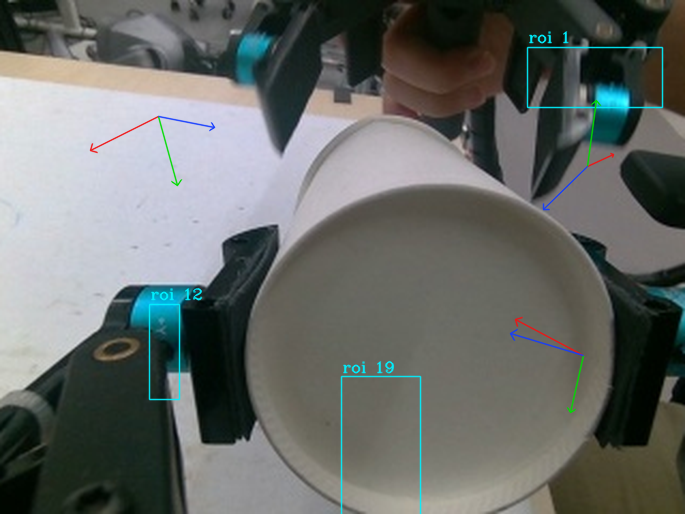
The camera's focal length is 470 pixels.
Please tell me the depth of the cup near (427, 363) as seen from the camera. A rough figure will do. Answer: 8 cm.
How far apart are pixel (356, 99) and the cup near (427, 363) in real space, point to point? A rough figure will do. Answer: 51 cm.
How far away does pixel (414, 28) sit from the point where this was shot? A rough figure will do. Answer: 19 cm.
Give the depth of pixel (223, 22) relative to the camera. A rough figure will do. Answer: 281 cm.
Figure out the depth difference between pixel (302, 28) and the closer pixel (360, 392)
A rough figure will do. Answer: 6 cm.
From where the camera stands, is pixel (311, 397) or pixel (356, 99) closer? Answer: Pixel (311, 397).
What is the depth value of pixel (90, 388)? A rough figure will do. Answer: 6 cm.
